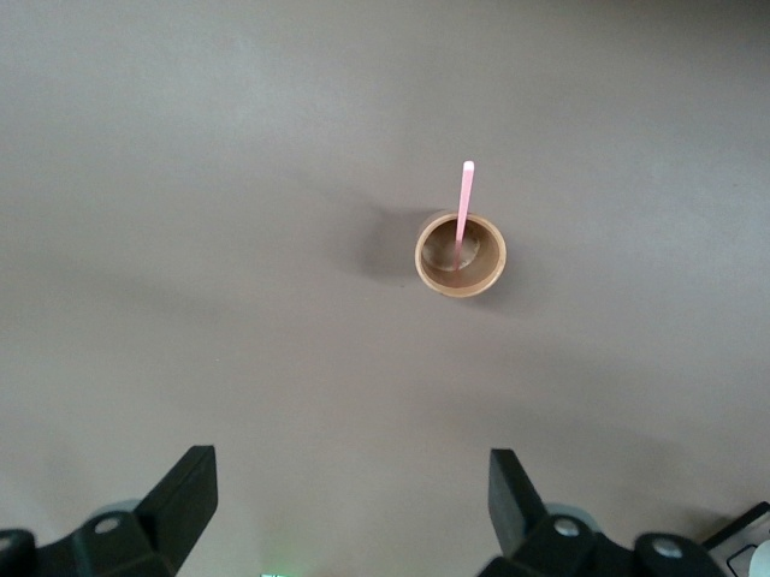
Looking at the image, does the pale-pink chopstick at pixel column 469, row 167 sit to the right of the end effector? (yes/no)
Yes.
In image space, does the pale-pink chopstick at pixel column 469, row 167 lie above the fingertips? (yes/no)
Yes.
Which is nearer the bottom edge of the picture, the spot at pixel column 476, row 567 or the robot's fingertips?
The spot at pixel column 476, row 567.
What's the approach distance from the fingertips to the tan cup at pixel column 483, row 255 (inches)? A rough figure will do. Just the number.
14
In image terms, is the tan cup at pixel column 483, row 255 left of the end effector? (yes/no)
No.
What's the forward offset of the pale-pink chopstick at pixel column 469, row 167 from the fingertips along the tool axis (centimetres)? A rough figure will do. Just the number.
20
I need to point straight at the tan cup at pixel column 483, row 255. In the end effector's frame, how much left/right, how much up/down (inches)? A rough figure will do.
5 to the right, 2 up
